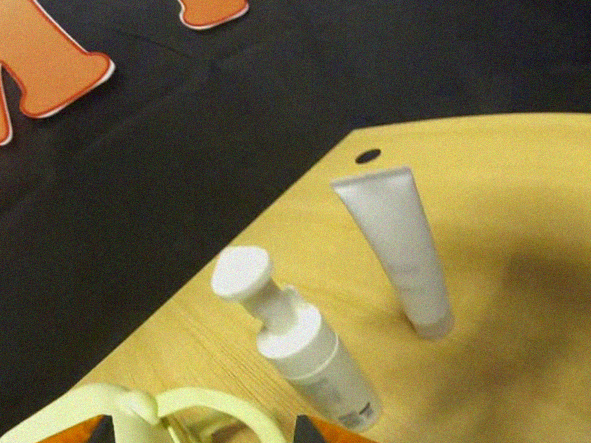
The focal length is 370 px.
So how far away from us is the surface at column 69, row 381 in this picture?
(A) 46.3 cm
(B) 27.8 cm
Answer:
A
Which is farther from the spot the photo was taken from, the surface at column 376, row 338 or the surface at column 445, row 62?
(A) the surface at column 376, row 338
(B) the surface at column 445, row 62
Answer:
B
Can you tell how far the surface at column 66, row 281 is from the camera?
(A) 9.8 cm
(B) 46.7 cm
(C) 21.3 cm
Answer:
B
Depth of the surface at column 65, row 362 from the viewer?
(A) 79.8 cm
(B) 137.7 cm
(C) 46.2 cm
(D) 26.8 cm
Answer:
C
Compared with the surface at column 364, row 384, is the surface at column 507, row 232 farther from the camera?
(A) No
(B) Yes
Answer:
B
